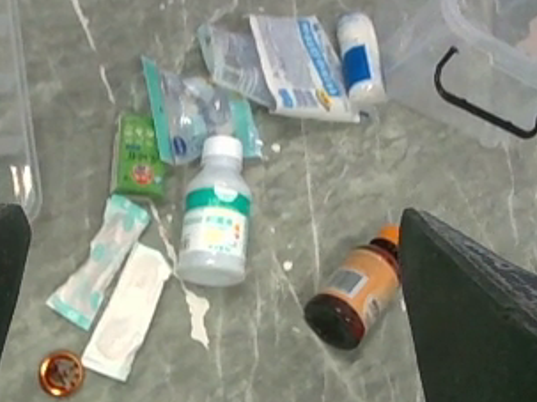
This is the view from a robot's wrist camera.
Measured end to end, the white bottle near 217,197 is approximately 4.0in.
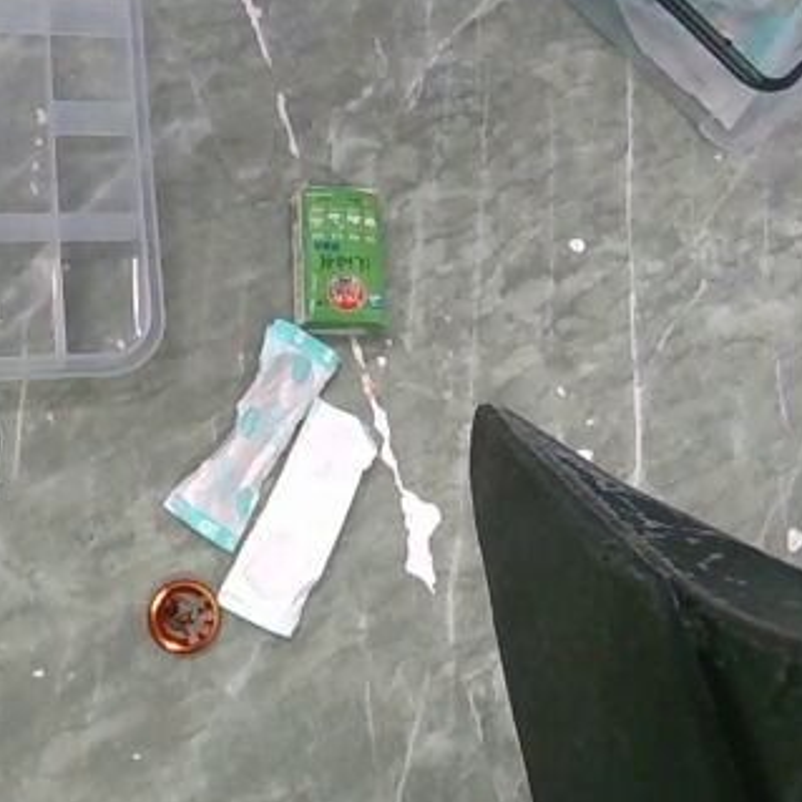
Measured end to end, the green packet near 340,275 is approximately 2.3in.
